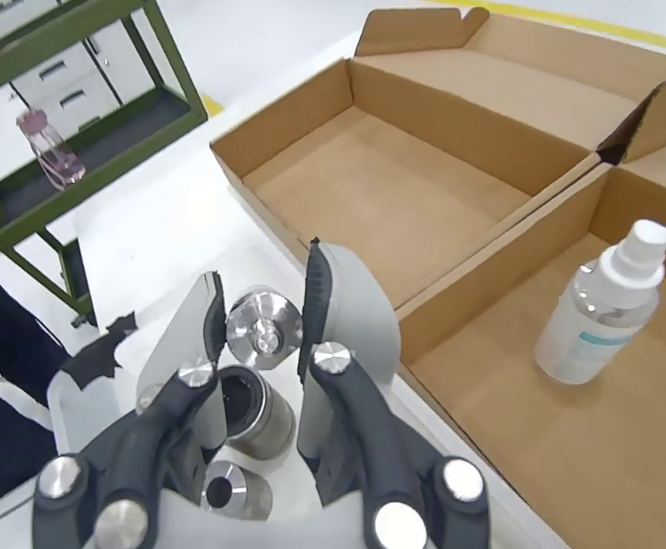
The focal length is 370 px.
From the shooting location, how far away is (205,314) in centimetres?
10.2

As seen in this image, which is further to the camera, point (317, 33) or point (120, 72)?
point (317, 33)

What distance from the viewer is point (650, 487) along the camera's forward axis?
0.735 ft

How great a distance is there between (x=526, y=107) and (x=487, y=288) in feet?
0.596

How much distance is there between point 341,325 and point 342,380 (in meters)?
0.021

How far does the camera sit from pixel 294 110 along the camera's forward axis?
1.547ft

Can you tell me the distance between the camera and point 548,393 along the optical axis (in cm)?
26.5

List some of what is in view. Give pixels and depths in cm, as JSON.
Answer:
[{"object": "spray bottle", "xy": [601, 316], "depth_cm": 19.6}]

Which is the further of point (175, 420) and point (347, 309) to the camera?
point (347, 309)

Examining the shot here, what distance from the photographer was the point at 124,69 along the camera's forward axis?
172.2 cm

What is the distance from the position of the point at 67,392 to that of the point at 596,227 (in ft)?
1.404

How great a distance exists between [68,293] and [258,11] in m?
2.974

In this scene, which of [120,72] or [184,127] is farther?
[120,72]

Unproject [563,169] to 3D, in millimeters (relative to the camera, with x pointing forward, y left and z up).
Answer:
(320, -183, 83)

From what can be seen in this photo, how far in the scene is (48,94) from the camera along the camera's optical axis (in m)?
1.582

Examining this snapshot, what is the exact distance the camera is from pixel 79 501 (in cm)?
5.9

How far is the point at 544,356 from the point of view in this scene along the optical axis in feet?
0.863

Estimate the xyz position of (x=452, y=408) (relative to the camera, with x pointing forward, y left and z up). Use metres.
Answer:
(0.271, -0.081, -0.094)
